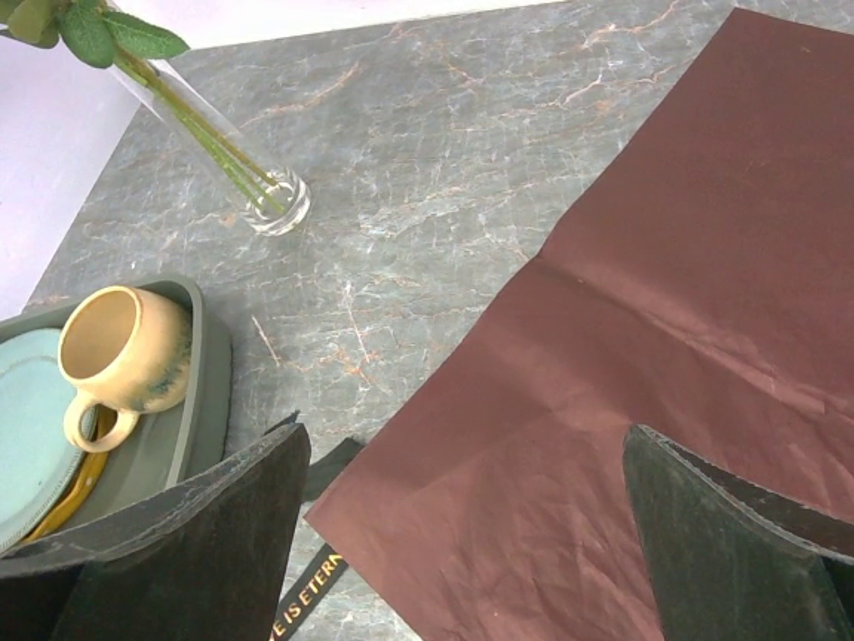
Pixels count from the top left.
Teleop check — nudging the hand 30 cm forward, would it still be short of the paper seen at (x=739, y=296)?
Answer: No
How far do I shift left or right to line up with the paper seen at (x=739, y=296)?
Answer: Just about 18.2 cm right.
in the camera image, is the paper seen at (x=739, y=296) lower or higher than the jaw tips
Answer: The paper seen at (x=739, y=296) is higher in the camera image.
